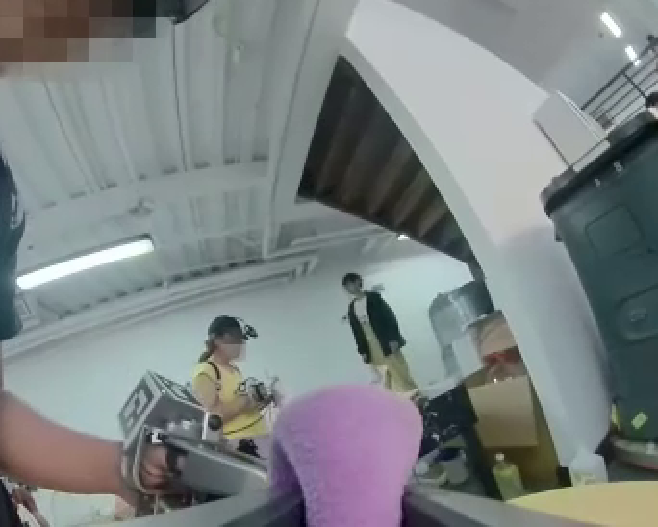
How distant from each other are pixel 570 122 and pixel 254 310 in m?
3.242

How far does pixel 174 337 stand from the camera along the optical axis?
287.6cm

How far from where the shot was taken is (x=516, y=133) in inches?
56.06

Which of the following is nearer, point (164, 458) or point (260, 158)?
point (164, 458)

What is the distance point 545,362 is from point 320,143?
1.997 m

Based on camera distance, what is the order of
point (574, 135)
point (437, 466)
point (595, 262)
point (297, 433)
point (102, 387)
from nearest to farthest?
point (297, 433) → point (595, 262) → point (437, 466) → point (574, 135) → point (102, 387)

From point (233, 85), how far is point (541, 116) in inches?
75.65

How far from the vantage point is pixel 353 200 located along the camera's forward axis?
265.7cm

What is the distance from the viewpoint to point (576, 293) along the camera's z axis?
932 millimetres

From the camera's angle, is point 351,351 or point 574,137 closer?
point 574,137

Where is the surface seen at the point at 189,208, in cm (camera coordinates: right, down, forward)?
(-115.8, -49.1, 240.0)

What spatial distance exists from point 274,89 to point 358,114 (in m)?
0.568

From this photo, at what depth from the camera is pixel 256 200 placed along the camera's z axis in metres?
2.639

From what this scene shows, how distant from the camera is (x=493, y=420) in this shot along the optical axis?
2.861 feet

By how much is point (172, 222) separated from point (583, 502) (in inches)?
113.03

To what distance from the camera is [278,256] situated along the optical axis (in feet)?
10.539

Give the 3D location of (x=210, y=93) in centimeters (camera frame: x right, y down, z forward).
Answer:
(-70.5, -104.9, 167.9)

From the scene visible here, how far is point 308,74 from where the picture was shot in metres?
1.576

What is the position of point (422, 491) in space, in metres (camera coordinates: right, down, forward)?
(0.032, 0.077, 0.076)

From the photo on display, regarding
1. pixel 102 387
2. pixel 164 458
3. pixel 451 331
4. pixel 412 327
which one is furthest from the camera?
pixel 412 327

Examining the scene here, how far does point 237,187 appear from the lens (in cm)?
222.9

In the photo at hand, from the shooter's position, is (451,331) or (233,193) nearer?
(451,331)

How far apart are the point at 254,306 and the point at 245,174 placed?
61.56 inches
